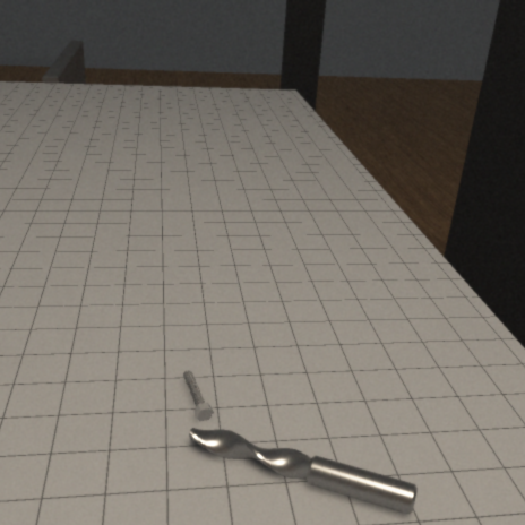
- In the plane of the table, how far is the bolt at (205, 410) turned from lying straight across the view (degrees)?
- ~70°
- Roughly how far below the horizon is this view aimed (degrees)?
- ~27°
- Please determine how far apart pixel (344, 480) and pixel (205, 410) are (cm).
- ~7.5 cm
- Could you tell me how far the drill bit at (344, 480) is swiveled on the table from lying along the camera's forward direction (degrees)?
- ~73°
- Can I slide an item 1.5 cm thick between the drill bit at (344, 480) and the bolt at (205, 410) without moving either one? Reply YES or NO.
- NO
